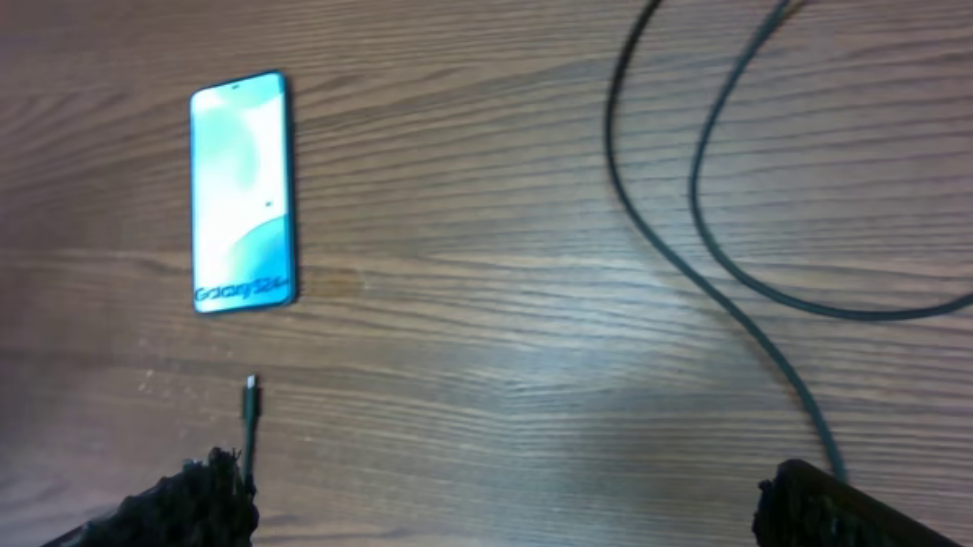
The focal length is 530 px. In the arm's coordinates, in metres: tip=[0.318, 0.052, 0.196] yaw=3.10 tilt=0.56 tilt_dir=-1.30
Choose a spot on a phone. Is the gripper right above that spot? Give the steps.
Phone: pixel (245, 254)
Spot straight below the gripper: (588, 388)
Gap right in the image: about -0.220 m
Gap up in the image: about 0.082 m
Image right, in the arm's axes = (cos(yaw), sin(yaw)) = (cos(3.10), sin(3.10)) = (-0.999, 0.042)
Image up, in the arm's axes = (-sin(yaw), cos(yaw)) = (-0.042, -0.999)
Move = gap right * image right + gap up * image up = -0.220 * (-0.999, 0.042) + 0.082 * (-0.042, -0.999) = (0.216, -0.091) m
Target = tip + move = (0.318, 0.052) + (0.216, -0.091) = (0.534, -0.039) m
Length of the move = sqrt(0.216^2 + (-0.091)^2) = 0.234 m
Lined up (within 0.02 m)? 0.234 >= 0.02, so no
